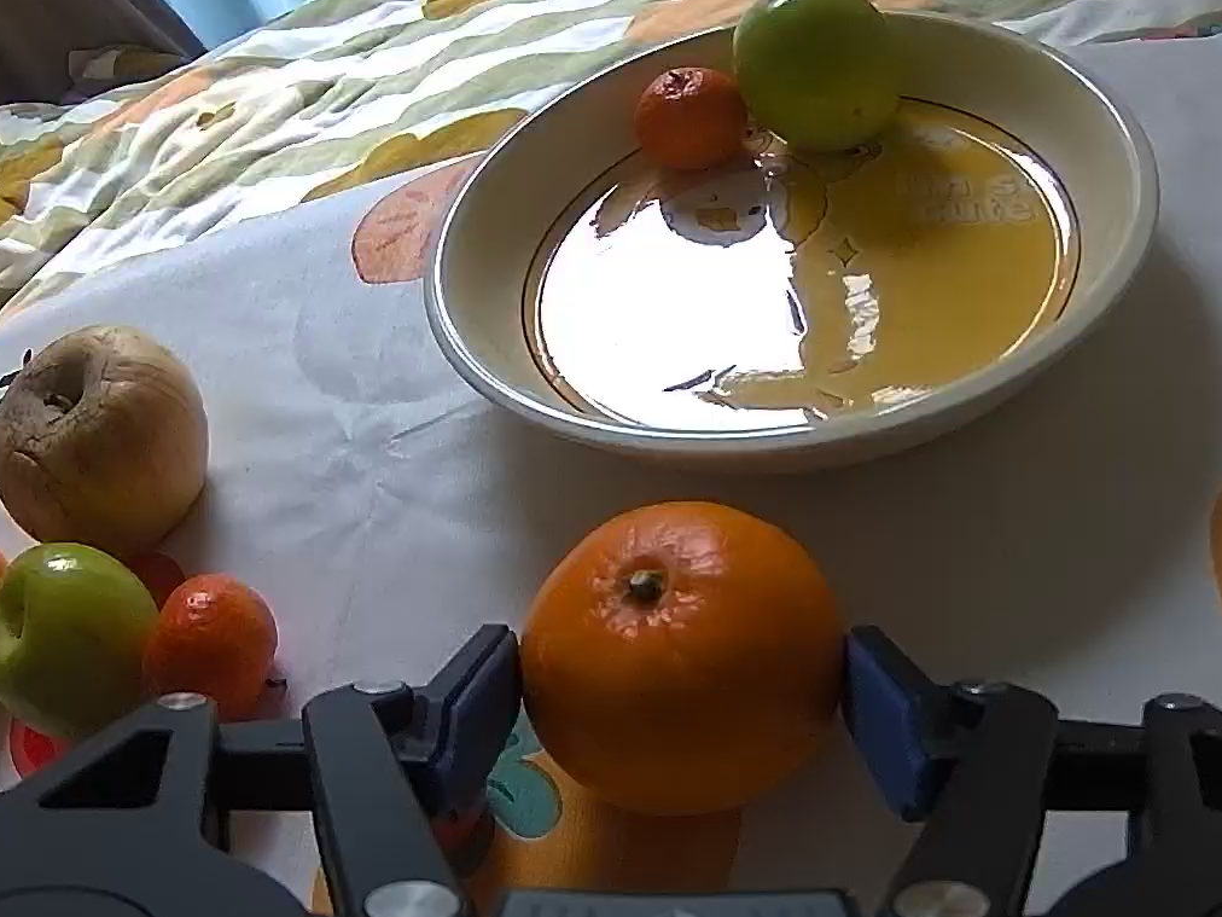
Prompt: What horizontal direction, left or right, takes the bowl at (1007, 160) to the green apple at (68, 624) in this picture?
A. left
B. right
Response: A. left

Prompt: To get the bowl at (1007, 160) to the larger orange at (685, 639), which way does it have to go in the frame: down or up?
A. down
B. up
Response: A. down

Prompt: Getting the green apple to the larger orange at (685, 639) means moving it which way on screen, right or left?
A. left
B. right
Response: B. right

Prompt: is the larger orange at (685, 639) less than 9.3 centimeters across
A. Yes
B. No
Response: A. Yes

